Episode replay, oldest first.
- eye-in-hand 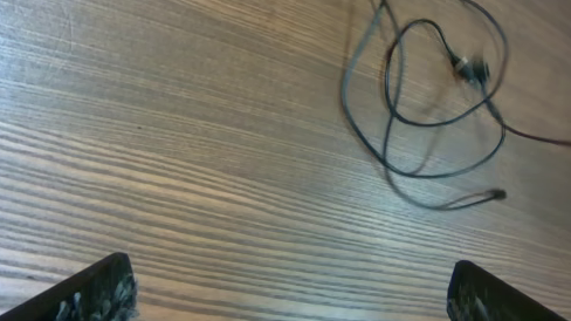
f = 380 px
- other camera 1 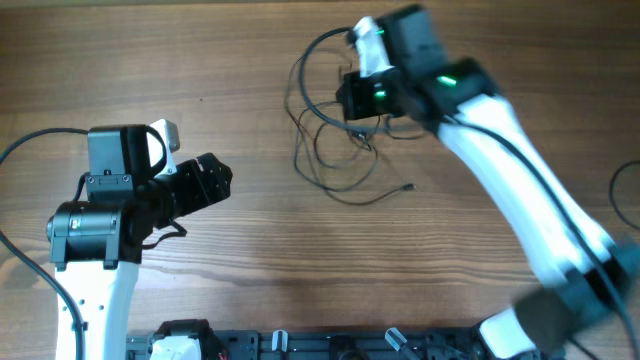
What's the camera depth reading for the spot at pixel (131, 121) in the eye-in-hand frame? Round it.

Around 0.29 metres.

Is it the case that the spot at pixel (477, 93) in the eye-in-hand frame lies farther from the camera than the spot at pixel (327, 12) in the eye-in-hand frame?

yes

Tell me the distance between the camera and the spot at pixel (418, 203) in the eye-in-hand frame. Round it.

That's 0.39 metres.

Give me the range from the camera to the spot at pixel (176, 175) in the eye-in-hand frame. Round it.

I'd estimate 0.30 metres.

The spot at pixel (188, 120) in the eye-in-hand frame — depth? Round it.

The spot at pixel (188, 120) in the eye-in-hand frame sits about 0.30 metres away.

